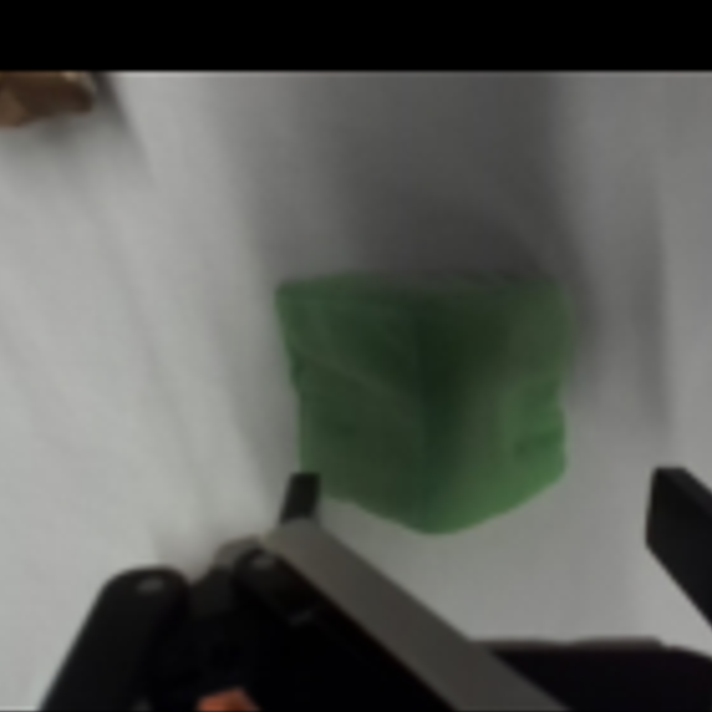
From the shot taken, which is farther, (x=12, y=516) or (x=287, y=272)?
(x=12, y=516)

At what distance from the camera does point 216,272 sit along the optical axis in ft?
0.714

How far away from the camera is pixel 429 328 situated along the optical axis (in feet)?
0.578

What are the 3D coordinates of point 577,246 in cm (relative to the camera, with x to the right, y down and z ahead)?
(7.5, -3.7, 21.0)

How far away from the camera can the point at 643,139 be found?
0.200 metres

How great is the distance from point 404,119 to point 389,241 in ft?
0.126

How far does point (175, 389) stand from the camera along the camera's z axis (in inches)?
9.02

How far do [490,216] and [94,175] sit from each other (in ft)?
0.436

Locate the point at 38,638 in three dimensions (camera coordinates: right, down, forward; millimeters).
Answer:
(-139, 124, 262)

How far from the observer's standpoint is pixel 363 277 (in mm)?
213

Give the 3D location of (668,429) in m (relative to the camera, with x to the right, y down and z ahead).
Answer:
(0.116, 0.027, 0.225)

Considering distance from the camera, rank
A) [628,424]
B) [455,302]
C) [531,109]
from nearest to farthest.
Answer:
1. [455,302]
2. [531,109]
3. [628,424]

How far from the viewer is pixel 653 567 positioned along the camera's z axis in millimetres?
240

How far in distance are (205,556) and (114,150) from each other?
15.6 cm

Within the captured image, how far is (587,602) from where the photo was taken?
0.246 m

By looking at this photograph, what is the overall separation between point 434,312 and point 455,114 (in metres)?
0.070

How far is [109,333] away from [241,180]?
0.073m

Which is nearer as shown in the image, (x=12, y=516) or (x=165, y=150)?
(x=165, y=150)

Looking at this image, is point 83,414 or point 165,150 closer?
point 165,150

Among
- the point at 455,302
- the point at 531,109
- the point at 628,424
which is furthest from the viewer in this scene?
the point at 628,424

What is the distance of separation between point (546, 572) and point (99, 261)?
0.207 meters

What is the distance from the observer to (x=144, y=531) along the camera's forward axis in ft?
0.807

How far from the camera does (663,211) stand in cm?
20.6
